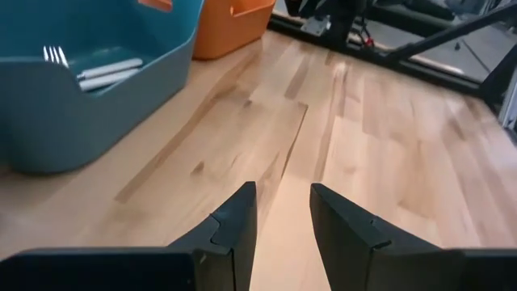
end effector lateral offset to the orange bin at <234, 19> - left 54 mm
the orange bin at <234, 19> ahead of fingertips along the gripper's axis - 376 mm
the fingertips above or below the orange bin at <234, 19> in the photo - below
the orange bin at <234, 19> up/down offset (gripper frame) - up 107 mm
